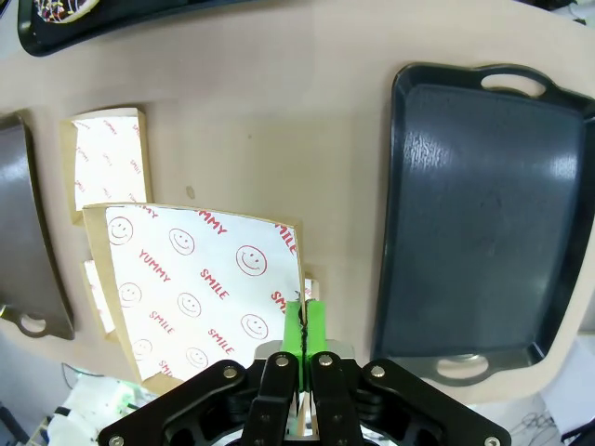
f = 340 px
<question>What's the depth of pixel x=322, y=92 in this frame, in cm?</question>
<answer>32.7 cm</answer>
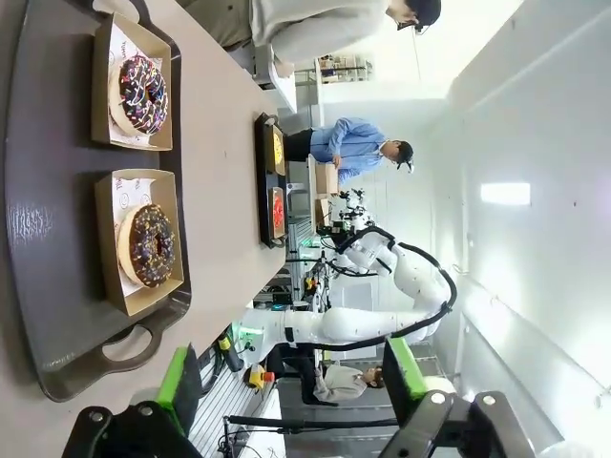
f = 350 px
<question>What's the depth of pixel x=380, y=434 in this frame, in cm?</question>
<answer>343.1 cm</answer>
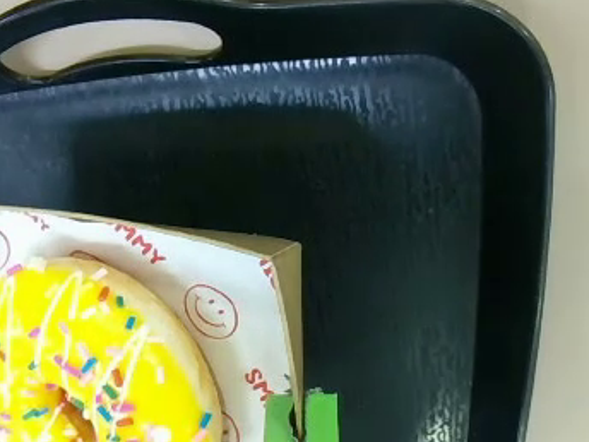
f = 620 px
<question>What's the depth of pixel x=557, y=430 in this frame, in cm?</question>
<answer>23.7 cm</answer>
